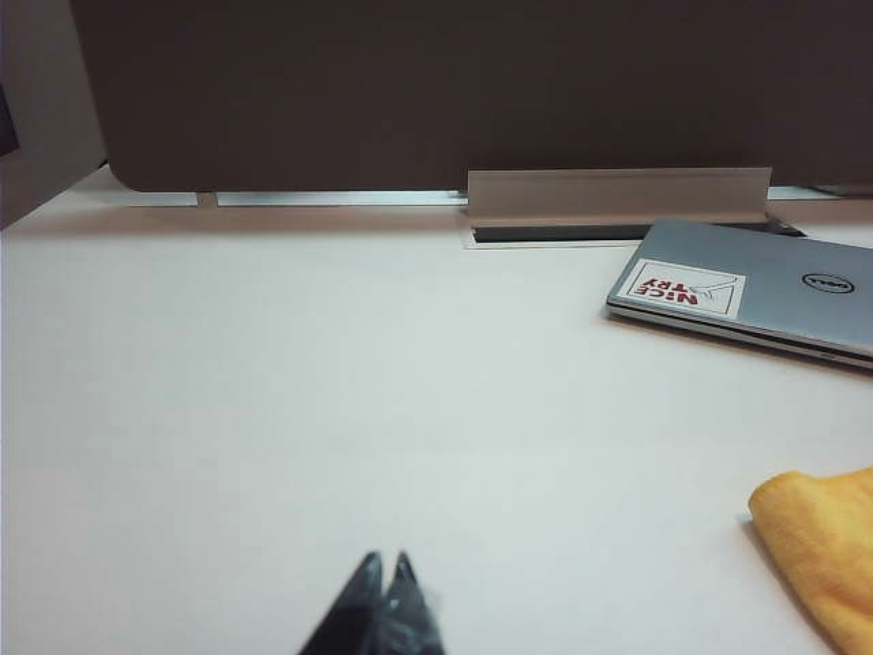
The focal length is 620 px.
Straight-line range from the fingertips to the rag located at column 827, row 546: twenty-six centimetres.
